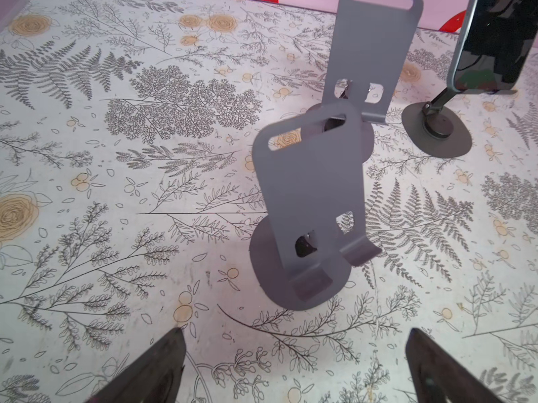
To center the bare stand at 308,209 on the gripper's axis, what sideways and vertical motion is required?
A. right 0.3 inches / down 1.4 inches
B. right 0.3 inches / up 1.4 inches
B
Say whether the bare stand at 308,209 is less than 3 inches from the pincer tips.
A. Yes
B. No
A
